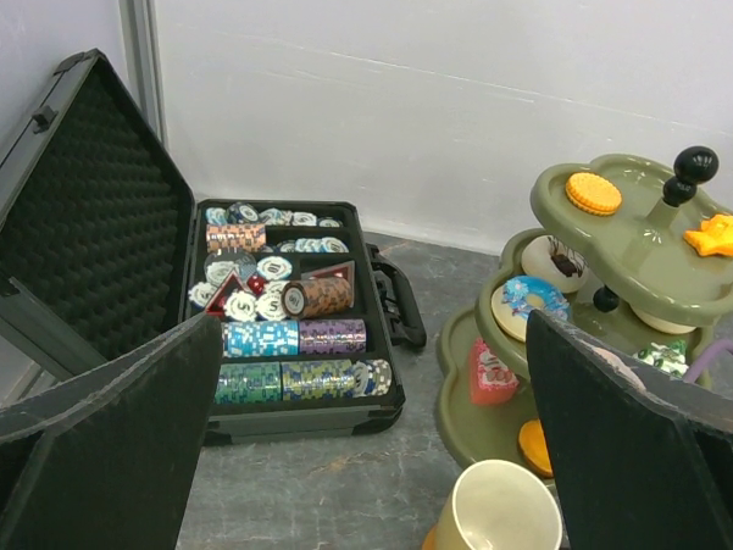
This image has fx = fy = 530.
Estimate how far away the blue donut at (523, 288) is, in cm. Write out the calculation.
True span: about 6.0 cm
Edge pixels: (502, 296), (566, 298)
Span in the image = sqrt((566 - 502)^2 + (298 - 296)^2) = 64 px
Distance = focal length * true span / span in the image = 530 * 6.0 / 64 = 49.7 cm
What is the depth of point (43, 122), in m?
0.413
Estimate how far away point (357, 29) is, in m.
0.633
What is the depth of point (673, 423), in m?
0.075
